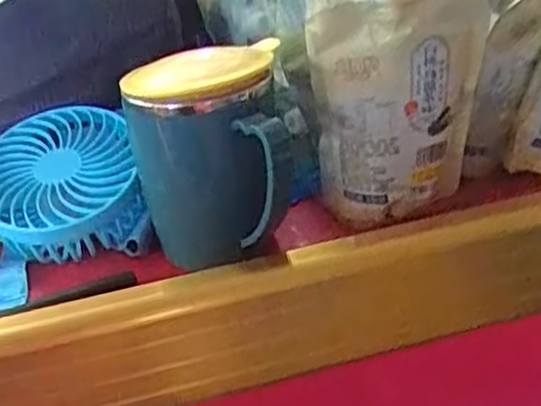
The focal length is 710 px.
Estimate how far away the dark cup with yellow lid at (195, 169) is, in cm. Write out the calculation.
Opposite edges: (193, 48), (227, 264)
Real size ≈ 11.4 cm
Apparent size = sqrt((227 - 193)^2 + (264 - 48)^2) = 219 px
Distance from the camera = focal length * real size / apparent size = 710 * 11.4 / 219 = 37.0 cm
